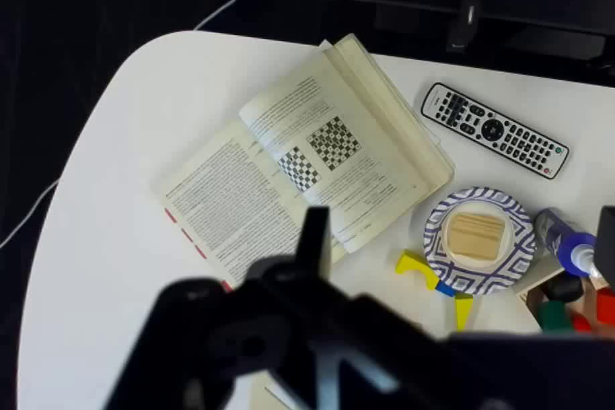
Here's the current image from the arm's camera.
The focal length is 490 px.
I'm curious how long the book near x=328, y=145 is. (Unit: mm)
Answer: Around 354 mm, longest side.
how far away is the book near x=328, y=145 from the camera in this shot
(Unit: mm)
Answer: About 639 mm from the camera.
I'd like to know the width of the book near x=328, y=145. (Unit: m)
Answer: About 0.237 m.
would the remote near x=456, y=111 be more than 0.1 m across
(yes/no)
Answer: No.
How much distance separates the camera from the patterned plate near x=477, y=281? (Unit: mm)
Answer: Approximately 669 mm.
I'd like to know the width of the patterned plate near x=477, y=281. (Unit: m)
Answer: That'd be about 0.147 m.
